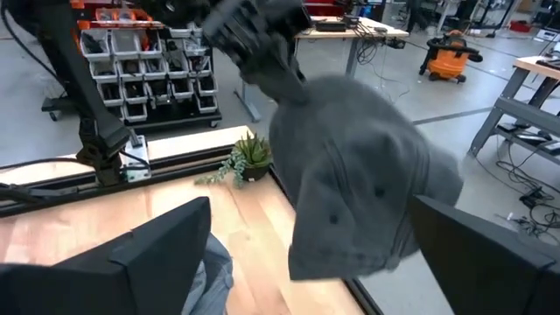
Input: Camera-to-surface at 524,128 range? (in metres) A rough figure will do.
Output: Approximately 2.4 m.
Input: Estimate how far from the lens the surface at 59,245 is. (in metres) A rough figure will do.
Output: Approximately 0.5 m.
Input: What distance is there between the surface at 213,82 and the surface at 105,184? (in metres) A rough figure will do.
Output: Approximately 2.0 m.
